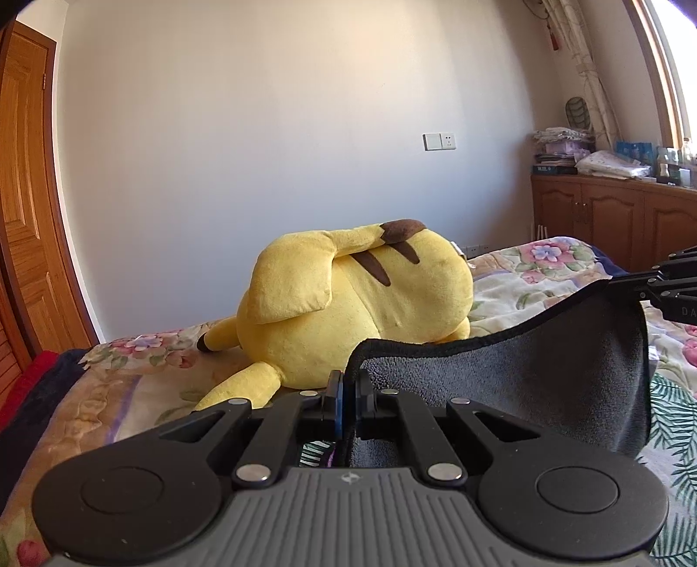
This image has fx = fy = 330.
Prompt: What's the depth to point (180, 249) (metres)? Tell me briefly.
Response: Close to 1.34 m.

Prompt: Tell me the distance from the viewpoint to point (543, 234). Answer in metres. Tell me briefly.
Response: Roughly 1.55 m.

Prompt: Can you tell if point (502, 271) is closer to the camera than point (487, 167)?
Response: yes

Prompt: What is the distance between point (323, 172) and point (502, 271), measured point to point (metres)? Tell me briefly.
Response: Just about 0.94 m.

Prompt: At what distance from the camera does point (484, 141) appear (metres)? Tell me briefly.
Response: That's 1.45 m.

Prompt: what depth is point (195, 240) at
Answer in metres. Tell me briefly.
Response: 1.35 m, roughly.

